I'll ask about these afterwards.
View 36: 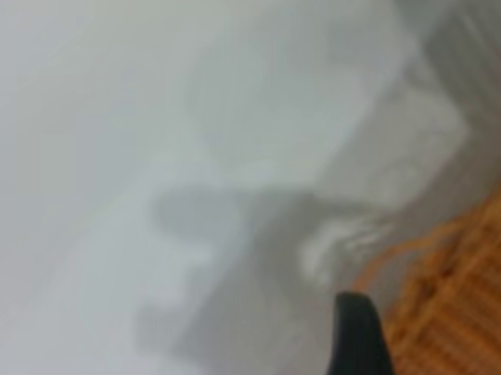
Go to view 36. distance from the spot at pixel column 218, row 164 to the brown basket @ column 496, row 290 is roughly 169 millimetres
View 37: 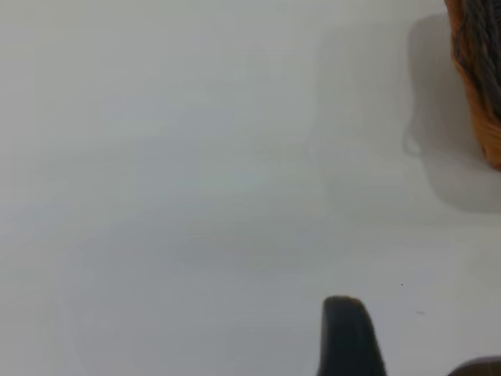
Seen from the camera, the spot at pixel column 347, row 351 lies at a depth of 103 millimetres.
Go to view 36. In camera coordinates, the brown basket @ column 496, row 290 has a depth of 296 millimetres.
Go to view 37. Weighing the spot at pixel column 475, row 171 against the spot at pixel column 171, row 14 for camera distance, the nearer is the spot at pixel column 475, row 171.
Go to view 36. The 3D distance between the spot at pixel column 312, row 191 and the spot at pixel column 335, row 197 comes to 14 millimetres.
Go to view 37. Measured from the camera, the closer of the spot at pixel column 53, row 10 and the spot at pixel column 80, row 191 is the spot at pixel column 80, row 191.
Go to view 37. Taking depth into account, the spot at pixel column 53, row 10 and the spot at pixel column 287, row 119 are 263 millimetres apart.
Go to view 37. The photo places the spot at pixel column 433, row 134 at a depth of 540 millimetres.
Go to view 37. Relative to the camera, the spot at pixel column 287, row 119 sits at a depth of 555 millimetres.
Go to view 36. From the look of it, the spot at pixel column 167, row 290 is 341 millimetres from the camera.
